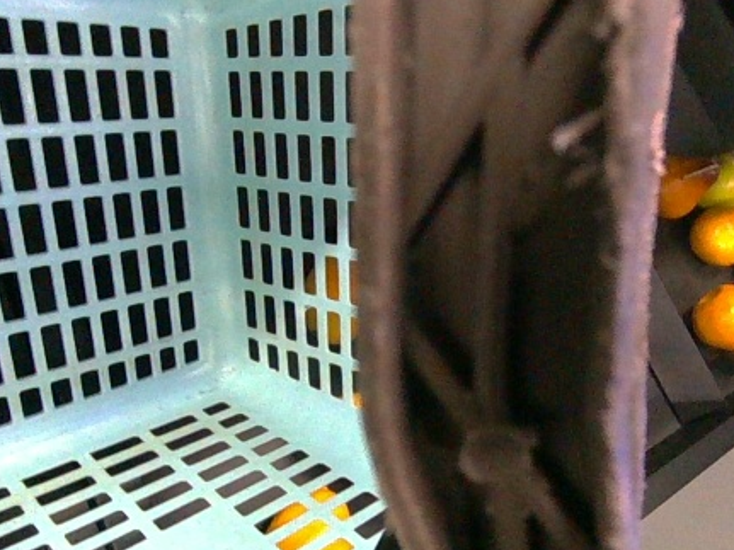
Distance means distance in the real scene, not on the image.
From point (75, 145) to point (114, 520) it is 15.9 cm.
In camera coordinates, point (63, 34) has a depth of 29.0 cm.
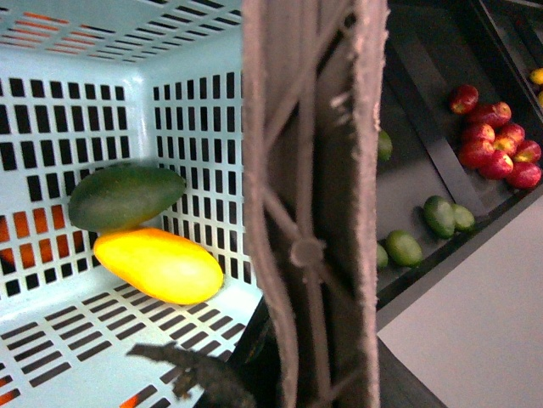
From the mango at (159, 264) to point (190, 99) it is 13.8 cm.
In camera coordinates, the mango at (159, 264) has a depth of 27.8 cm.
